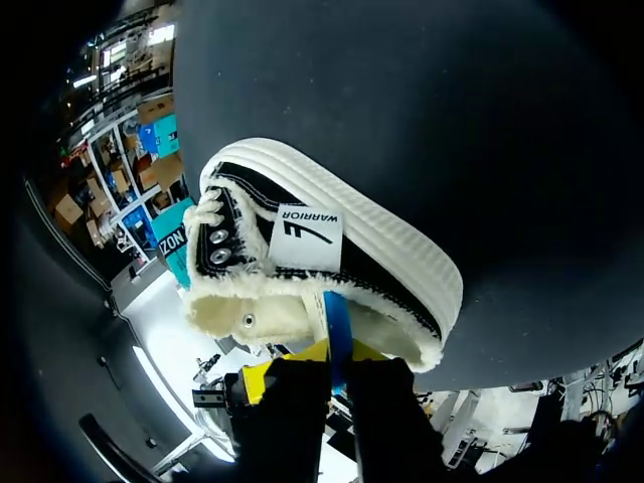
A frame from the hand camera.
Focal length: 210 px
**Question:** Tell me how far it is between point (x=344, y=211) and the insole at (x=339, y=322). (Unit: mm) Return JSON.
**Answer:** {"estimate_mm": 57}

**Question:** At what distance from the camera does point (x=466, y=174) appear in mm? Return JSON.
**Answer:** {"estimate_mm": 78}

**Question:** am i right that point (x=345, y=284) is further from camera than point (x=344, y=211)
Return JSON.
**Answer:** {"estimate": false}

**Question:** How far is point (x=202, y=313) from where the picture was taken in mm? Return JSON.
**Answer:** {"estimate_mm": 100}

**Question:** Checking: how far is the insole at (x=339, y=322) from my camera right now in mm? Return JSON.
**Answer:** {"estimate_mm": 90}

